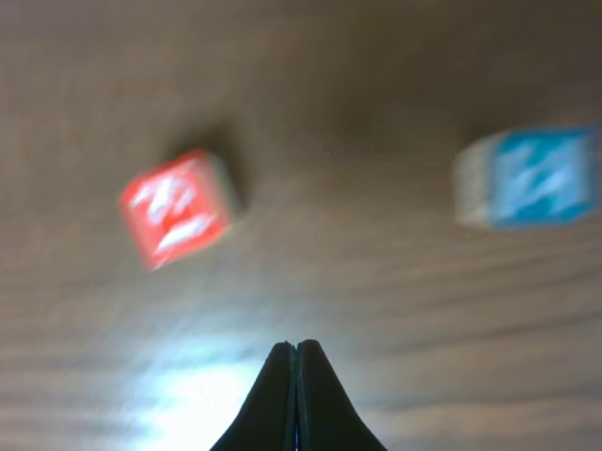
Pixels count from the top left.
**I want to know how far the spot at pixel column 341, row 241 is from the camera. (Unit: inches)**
The depth is 6.8in.

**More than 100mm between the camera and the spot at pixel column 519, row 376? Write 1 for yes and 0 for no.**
1

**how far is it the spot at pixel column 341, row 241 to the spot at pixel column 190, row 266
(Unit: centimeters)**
Just about 6.6cm.

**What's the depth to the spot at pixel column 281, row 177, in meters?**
Around 0.171m.

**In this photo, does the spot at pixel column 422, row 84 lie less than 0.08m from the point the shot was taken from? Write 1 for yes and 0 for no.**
0

